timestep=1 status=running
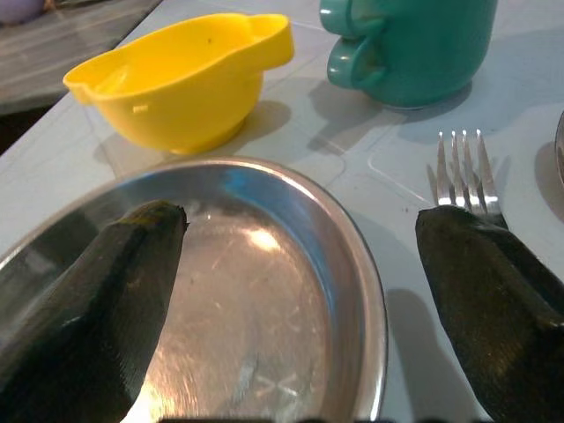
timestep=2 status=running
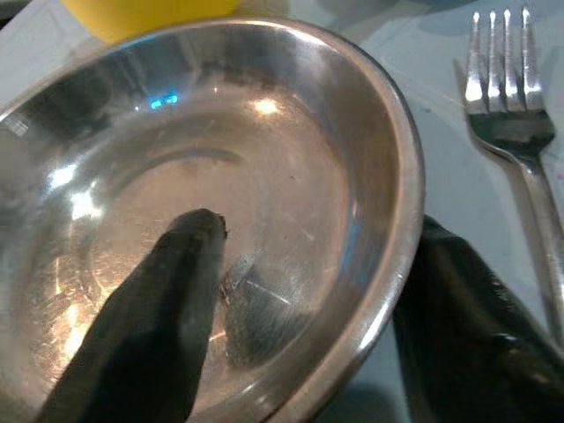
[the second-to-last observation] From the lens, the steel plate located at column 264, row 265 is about 14.5 cm away.
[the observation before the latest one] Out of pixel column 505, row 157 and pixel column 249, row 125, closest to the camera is pixel column 505, row 157.
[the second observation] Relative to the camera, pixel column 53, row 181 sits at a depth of 18.4 cm.
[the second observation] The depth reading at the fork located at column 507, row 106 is 11.3 cm.
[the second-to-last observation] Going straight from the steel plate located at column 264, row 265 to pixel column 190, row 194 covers 5.7 cm.
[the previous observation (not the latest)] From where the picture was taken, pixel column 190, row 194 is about 17.5 cm away.
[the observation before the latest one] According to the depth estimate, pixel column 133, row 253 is 6.7 cm from the camera.
